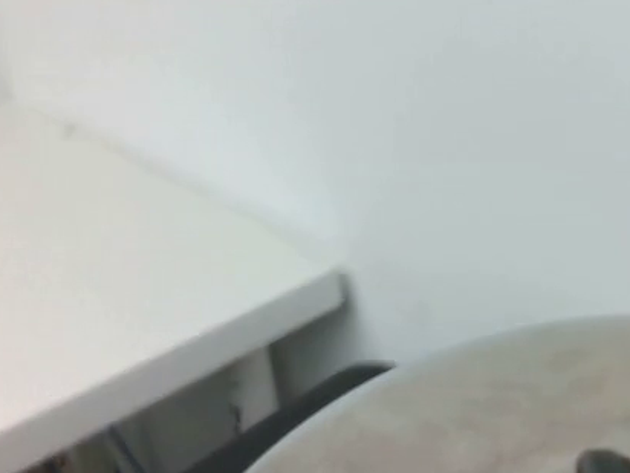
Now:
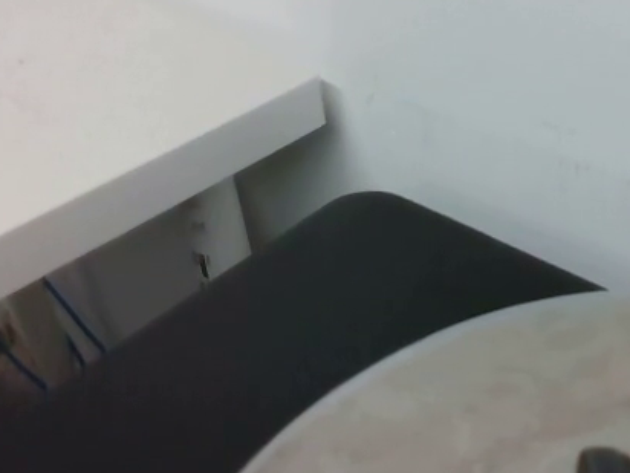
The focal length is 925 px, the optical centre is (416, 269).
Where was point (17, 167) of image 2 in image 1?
[90, 340]
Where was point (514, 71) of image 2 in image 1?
[486, 275]
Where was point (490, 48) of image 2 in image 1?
[467, 256]
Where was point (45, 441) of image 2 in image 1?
out of view
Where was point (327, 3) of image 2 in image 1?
[345, 211]
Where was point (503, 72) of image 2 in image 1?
[478, 275]
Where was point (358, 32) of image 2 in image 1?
[368, 235]
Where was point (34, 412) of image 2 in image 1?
out of view
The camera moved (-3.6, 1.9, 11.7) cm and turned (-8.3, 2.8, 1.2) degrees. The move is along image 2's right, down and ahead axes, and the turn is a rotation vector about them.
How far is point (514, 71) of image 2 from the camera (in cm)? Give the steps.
Match in image 1: (486, 275)
Lens distortion: small
Without the rotation = (486, 275) rotated by (8.3, -2.8, -1.2) degrees = (440, 139)
Shift in x = 440 - 514 = -74 px
Pixels from centre = 440 - 416 = 24 px
Depth = (focal length * move right - pixels from centre * move ahead) / shift = (925 * (-3.6) - 24 * 11.7) / (-74) = (-3330 - 280.8) / (-74) = -3610.8 / (-74) = 48.8 cm
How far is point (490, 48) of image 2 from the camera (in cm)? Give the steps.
Match in image 1: (467, 256)
Lens distortion: small
Without the rotation = (467, 256) rotated by (8.3, -2.8, -1.2) degrees = (420, 120)
Shift in y = 120 - 48 = 72 px
Pixels from centre = 120 - 269 = -149 px
Depth = (focal length * move down - pixels from centre * move ahead) / shift = (925 * 1.9 - (-149) * 11.7) / 72 = (1757.5 - (-1743.3)) / 72 = 3500.8 / 72 = 48.6 cm
